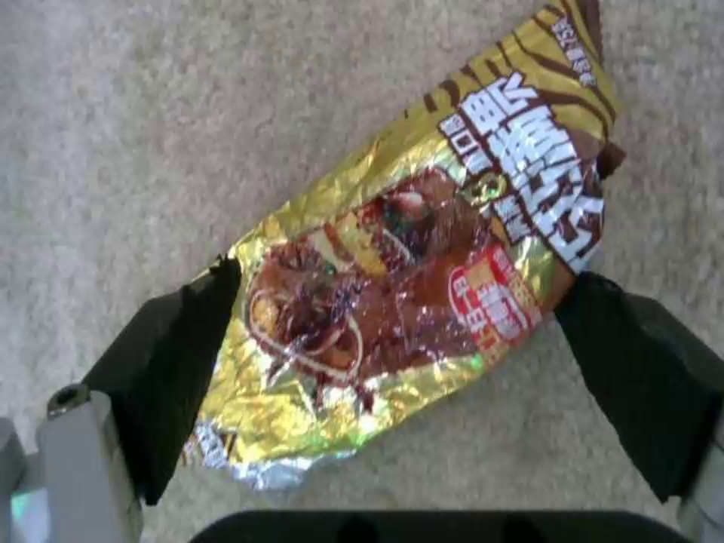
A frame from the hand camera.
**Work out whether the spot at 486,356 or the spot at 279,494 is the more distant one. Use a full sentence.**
Of the spot at 486,356 and the spot at 279,494, the one farther from the camera is the spot at 279,494.

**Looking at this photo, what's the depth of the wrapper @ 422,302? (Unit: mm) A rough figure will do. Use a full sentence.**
Relative to the camera, the wrapper @ 422,302 sits at a depth of 114 mm.

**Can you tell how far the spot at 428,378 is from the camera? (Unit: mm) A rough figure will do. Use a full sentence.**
Measured from the camera, the spot at 428,378 is 115 mm away.

